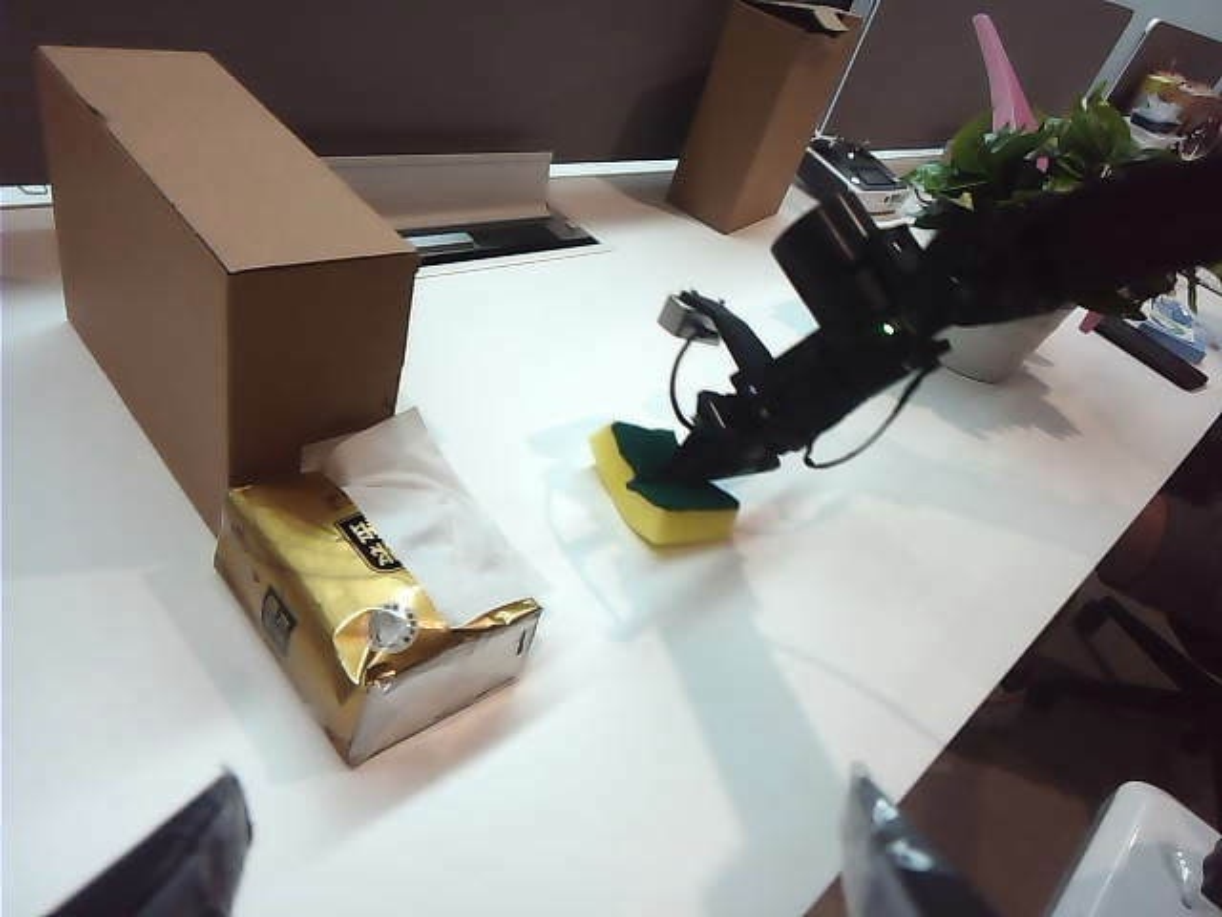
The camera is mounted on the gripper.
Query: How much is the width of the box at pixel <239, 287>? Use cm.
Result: 25.5
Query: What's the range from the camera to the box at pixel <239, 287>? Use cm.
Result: 36.2
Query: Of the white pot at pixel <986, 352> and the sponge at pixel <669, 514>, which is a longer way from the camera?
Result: white pot
